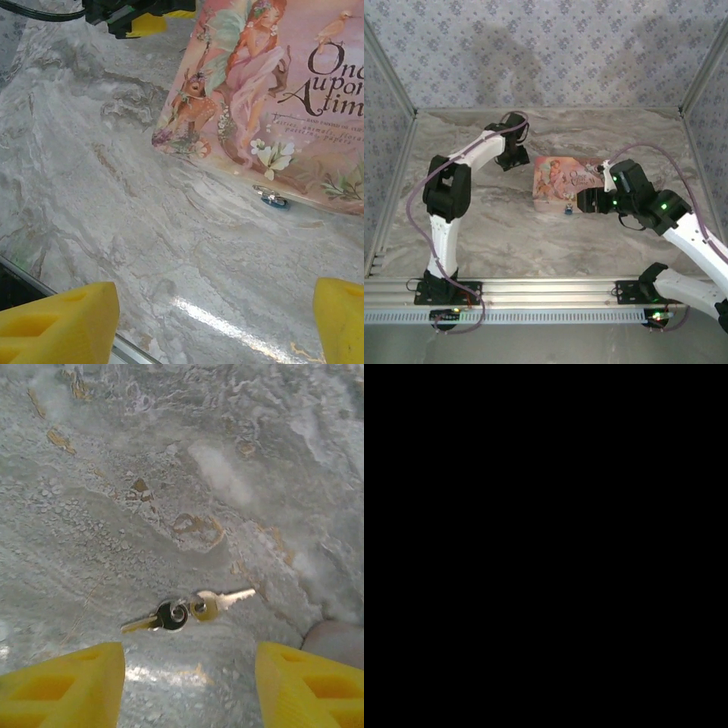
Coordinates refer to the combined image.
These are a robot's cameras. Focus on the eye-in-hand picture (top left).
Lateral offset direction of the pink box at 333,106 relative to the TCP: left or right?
right
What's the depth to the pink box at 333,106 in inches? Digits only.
8.6
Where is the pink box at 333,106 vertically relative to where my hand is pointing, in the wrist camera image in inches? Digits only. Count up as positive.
1.2
